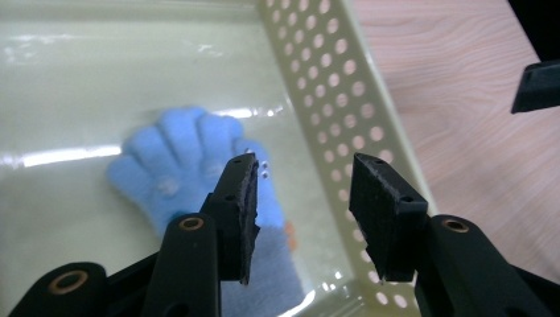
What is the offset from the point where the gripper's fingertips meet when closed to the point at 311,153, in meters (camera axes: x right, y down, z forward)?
(0.015, -0.010, 0.113)

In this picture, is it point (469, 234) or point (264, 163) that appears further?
point (264, 163)

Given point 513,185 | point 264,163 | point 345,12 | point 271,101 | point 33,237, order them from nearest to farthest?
point 33,237
point 345,12
point 264,163
point 271,101
point 513,185

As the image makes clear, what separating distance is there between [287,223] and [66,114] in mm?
154

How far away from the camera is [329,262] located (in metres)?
0.211

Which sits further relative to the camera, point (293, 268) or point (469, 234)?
point (293, 268)

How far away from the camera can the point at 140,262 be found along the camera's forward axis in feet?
0.214

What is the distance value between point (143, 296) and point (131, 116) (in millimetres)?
146

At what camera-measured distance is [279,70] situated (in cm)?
23.7

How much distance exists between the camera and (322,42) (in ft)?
0.632

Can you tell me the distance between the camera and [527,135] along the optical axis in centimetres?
40.2

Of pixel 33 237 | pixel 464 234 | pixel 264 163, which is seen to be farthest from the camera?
pixel 264 163

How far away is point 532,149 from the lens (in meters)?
0.396

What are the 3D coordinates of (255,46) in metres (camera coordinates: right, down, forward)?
(-0.019, -0.092, 0.235)

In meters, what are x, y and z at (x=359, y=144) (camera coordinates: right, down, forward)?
(0.052, -0.009, 0.184)

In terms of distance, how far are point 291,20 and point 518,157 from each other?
360 mm

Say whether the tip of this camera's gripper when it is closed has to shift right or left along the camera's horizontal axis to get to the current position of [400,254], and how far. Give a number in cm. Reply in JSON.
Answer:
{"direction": "right", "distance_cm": 2.1}

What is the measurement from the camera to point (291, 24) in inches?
8.45

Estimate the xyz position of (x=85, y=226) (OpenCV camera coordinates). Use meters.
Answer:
(-0.105, 0.037, 0.153)

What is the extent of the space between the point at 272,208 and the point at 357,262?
8.4 cm

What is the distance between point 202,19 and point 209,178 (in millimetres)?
134

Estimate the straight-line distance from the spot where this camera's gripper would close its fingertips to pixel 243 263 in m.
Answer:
0.047

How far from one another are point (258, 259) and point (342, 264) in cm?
8.5

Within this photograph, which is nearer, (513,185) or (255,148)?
(255,148)

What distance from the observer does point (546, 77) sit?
140mm

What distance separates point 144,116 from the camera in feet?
0.602

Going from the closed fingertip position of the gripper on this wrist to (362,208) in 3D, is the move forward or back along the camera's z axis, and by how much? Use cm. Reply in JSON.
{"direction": "back", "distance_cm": 2.1}
